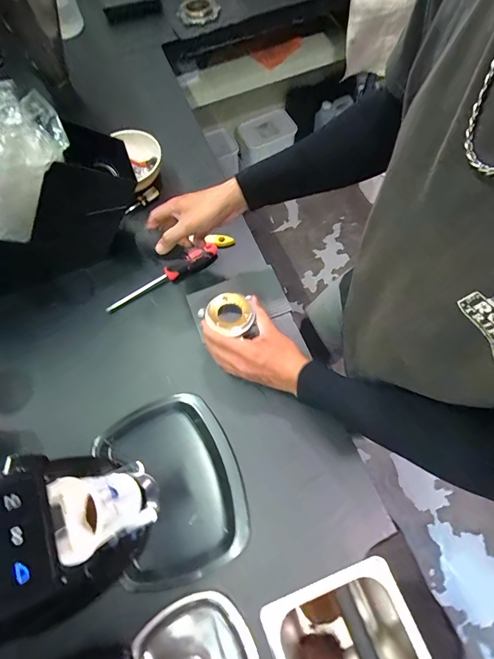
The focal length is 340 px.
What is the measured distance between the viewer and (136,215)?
661 millimetres

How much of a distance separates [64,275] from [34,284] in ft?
0.181

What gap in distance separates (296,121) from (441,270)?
72.77 inches

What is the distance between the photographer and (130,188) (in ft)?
2.053

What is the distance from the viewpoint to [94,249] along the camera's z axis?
623mm

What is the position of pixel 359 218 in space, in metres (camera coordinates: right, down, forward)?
(0.596, -0.588, 1.788)

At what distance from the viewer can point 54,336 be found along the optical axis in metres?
0.577

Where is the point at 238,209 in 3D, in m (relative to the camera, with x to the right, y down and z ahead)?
(-0.012, -0.170, 0.478)

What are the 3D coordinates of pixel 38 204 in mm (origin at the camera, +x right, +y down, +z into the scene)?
(-295, -176, 477)

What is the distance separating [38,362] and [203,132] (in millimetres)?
1413

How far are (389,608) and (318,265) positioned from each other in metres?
1.411

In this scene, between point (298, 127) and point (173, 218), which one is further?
point (298, 127)

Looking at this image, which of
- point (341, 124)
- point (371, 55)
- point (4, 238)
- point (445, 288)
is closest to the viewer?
point (445, 288)

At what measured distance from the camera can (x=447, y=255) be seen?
0.238m

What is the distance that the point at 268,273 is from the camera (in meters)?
0.626

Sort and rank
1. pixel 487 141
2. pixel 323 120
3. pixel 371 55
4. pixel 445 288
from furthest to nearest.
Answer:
1. pixel 323 120
2. pixel 371 55
3. pixel 445 288
4. pixel 487 141

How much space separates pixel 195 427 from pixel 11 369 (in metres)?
0.326

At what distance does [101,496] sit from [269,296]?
0.430 metres

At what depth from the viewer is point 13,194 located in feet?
1.472

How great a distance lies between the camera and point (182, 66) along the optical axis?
1030 mm

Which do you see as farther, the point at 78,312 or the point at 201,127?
the point at 201,127

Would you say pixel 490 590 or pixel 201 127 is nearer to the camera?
pixel 490 590

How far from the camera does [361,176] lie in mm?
482
